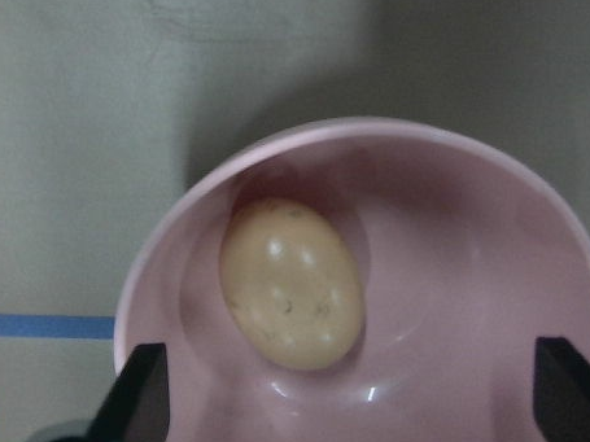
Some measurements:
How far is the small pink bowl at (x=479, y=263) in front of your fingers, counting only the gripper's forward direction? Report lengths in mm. 40 mm more.
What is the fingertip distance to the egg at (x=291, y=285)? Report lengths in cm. Close to 3 cm.
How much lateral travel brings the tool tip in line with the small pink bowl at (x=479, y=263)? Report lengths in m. Roughly 0.05 m to the right for the small pink bowl at (x=479, y=263).
